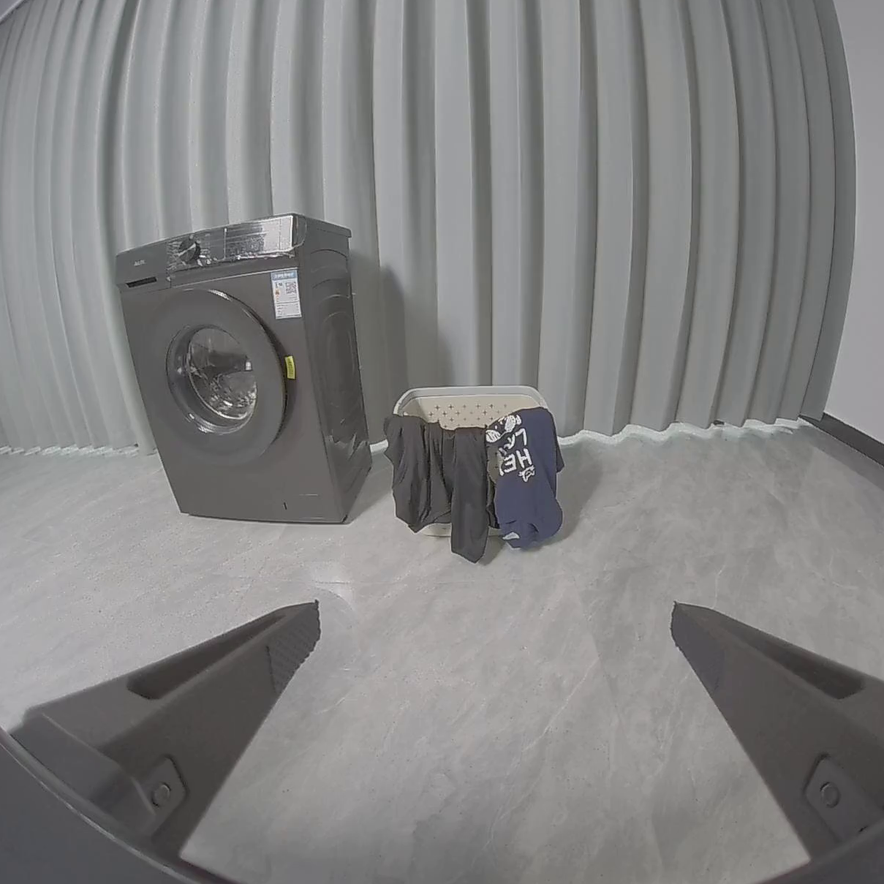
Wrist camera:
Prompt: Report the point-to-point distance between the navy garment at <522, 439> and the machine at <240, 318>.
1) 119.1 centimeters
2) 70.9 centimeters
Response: 2

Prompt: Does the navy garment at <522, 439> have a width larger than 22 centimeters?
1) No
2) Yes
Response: 1

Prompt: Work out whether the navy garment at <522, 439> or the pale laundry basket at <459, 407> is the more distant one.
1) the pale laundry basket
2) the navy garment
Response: 1

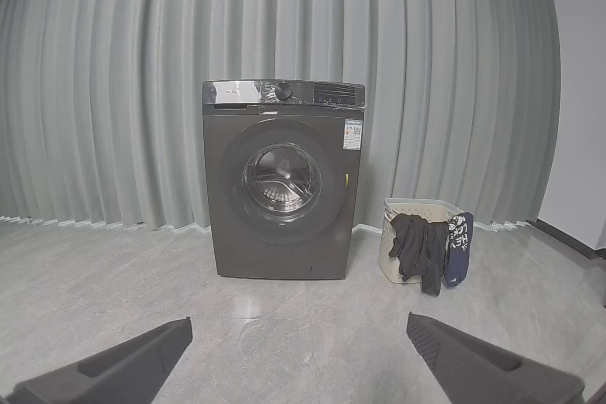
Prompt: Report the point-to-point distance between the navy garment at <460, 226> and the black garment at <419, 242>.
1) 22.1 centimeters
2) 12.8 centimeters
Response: 1

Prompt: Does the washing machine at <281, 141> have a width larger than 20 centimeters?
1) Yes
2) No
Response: 1

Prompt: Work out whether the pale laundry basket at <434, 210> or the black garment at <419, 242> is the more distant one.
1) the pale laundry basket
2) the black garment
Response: 1

